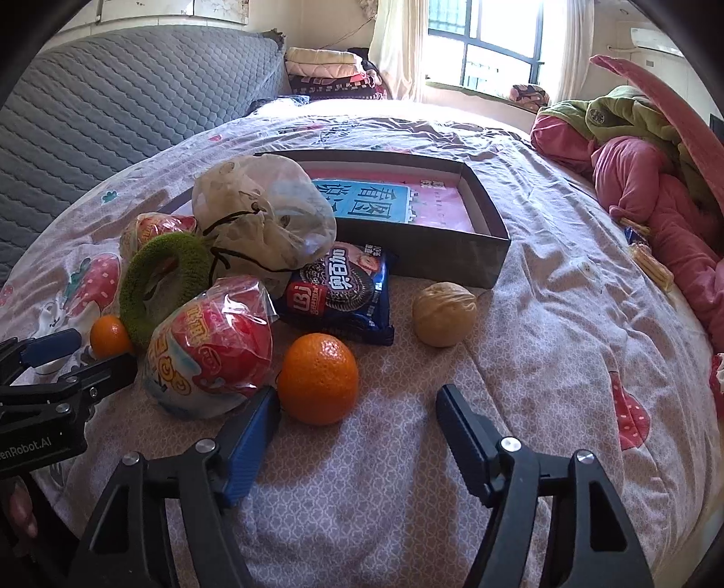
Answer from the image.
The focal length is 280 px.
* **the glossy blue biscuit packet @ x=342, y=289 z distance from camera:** 0.14 m
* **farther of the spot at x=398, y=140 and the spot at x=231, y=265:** the spot at x=398, y=140
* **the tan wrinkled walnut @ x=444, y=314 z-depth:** 0.13 m
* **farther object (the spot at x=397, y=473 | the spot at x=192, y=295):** the spot at x=192, y=295
